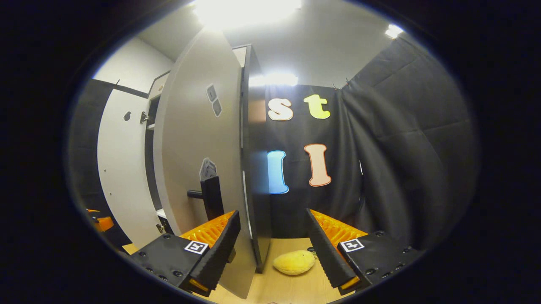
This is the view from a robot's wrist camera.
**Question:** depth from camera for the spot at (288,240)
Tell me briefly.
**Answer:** Relative to the camera, the spot at (288,240) sits at a depth of 69.8 centimeters.

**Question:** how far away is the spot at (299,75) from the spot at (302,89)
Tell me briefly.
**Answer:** The Euclidean distance from the spot at (302,89) to the spot at (299,75) measures 23.0 centimeters.

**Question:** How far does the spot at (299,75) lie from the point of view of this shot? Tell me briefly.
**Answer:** The spot at (299,75) is at a depth of 105.0 centimeters.

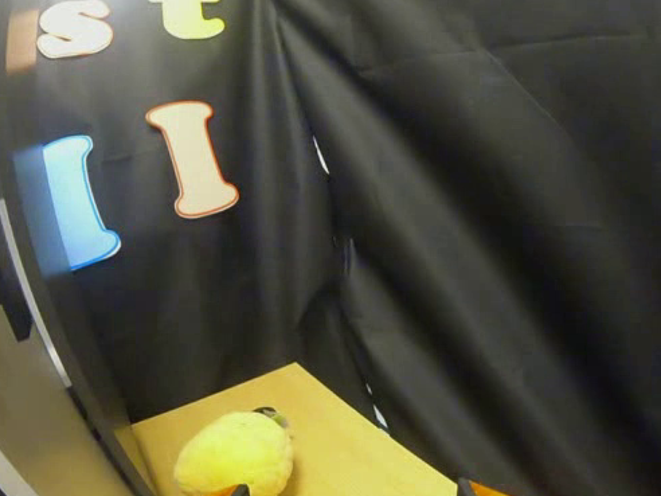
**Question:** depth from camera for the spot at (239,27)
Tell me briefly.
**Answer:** Relative to the camera, the spot at (239,27) sits at a depth of 101.7 centimeters.

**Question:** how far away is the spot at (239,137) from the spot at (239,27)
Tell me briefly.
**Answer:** The Euclidean distance from the spot at (239,27) to the spot at (239,137) measures 39.7 centimeters.

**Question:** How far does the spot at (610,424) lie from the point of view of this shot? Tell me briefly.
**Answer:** The spot at (610,424) is at a depth of 57.6 centimeters.

